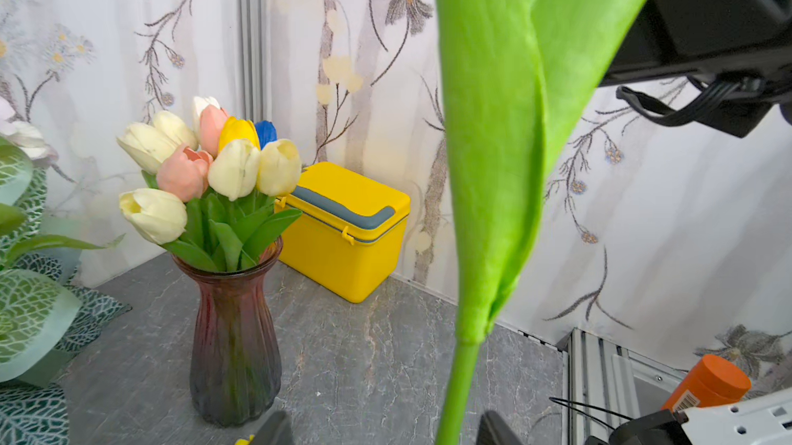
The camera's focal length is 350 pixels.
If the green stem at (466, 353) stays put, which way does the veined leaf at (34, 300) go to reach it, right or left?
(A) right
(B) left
(A) right

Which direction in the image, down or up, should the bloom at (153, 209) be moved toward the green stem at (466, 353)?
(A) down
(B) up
(A) down

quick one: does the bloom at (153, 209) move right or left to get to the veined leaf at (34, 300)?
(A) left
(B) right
(A) left

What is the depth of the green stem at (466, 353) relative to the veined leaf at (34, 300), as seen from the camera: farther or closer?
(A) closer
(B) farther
(A) closer

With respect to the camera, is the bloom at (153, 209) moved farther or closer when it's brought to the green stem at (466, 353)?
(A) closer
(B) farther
(A) closer

